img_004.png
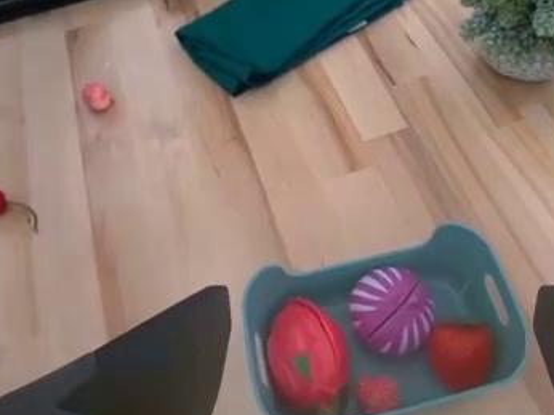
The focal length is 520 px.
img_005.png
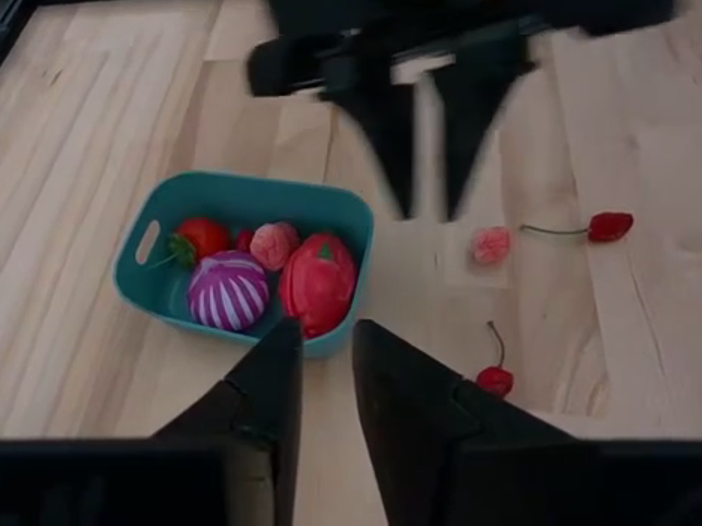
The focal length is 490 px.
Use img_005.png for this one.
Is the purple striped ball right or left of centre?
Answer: Left
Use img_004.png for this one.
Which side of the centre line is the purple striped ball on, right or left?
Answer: Right
